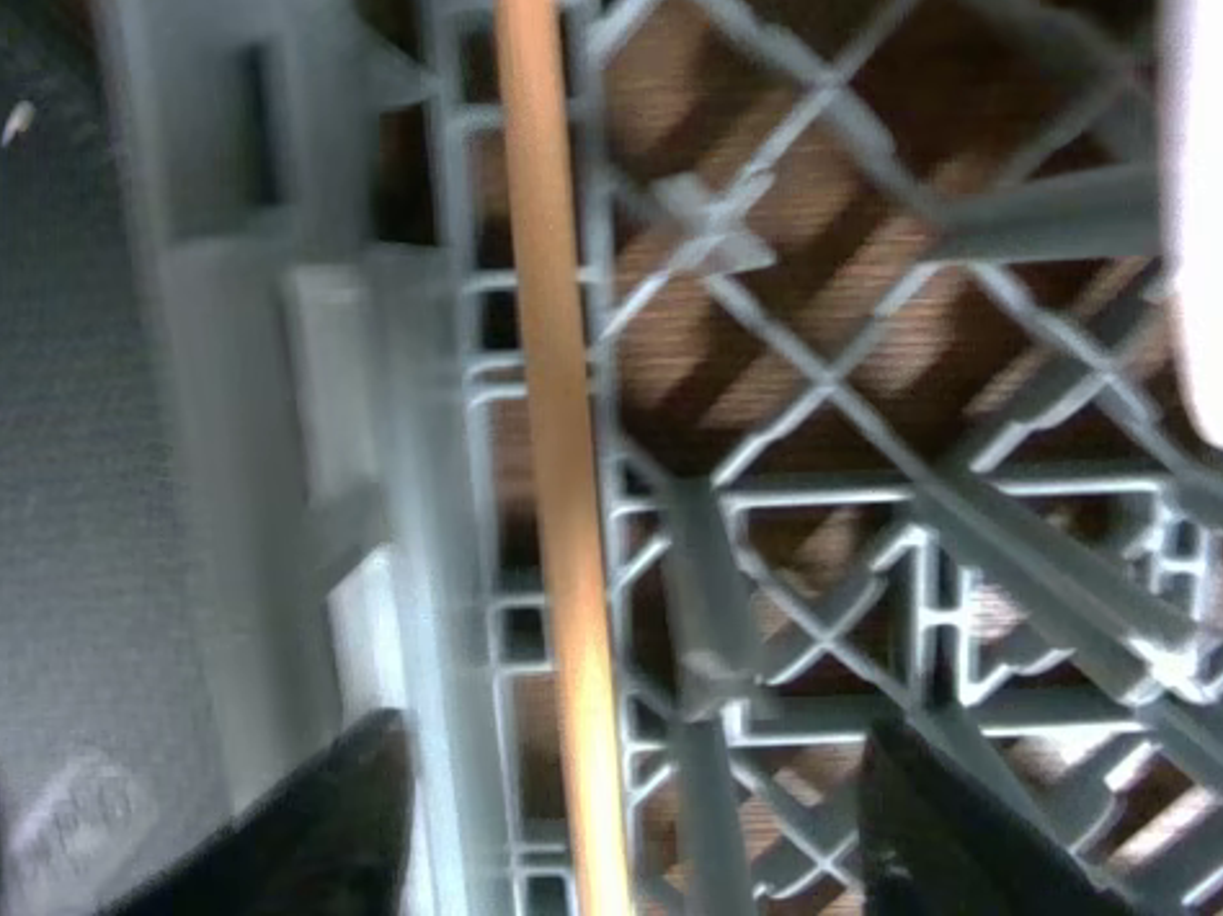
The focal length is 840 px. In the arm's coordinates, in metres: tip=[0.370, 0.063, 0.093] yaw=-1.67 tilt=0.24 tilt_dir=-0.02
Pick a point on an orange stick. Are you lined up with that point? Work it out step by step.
Orange stick: pixel (561, 298)
Spot straight below the gripper: (623, 638)
Gap right in the picture ≈ -0.009 m
Gap up in the picture ≈ 0.050 m
Picture right, in the arm's axes = (cos(yaw), sin(yaw)) = (cos(-1.67), sin(-1.67)) = (-0.099, -0.995)
Picture up, in the arm's axes = (-sin(yaw), cos(yaw)) = (0.995, -0.099)
Move = gap right * picture right + gap up * picture up = -0.009 * (-0.099, -0.995) + 0.050 * (0.995, -0.099) = (0.051, 0.004) m
Target = tip + move = (0.370, 0.063) + (0.051, 0.004) = (0.421, 0.067) m
Length of the move = sqrt(0.051^2 + 0.004^2) = 0.051 m
Lined up (within 0.02 m)? 0.051 >= 0.02, so no
